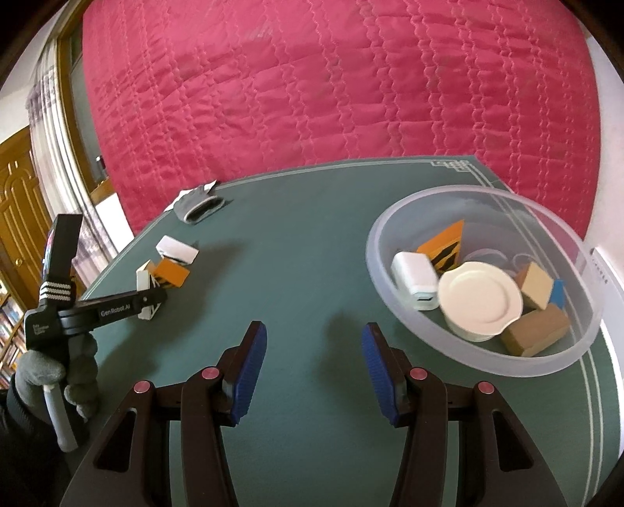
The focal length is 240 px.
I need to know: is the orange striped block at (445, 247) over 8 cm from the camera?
yes
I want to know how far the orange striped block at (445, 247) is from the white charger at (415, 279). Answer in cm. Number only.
4.2
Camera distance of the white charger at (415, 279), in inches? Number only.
6.3
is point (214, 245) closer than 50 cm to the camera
yes
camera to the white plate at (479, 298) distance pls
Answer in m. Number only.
0.133
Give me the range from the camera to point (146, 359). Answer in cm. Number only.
18.2
